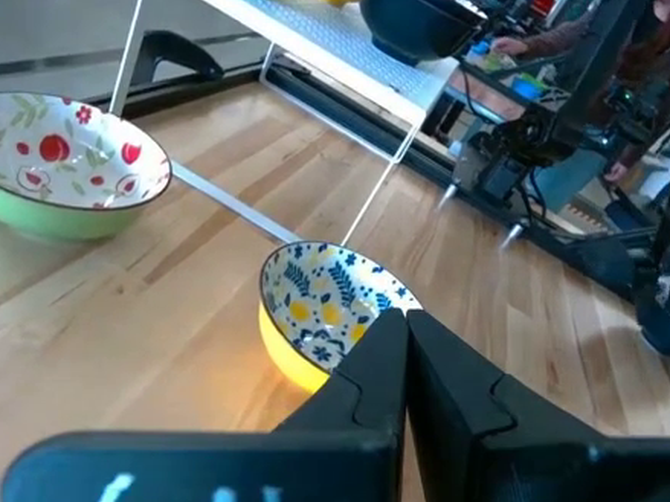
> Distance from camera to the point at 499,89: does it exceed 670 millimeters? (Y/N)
Y
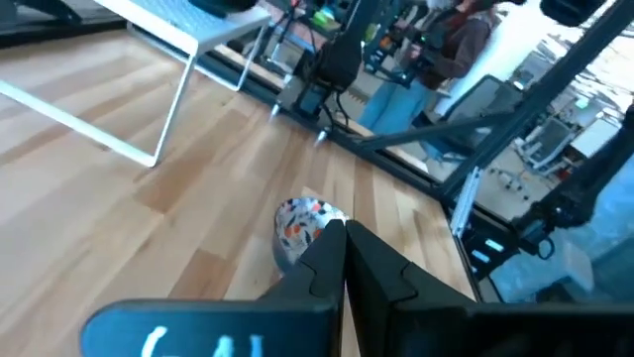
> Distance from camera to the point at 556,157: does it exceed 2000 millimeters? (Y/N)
Y
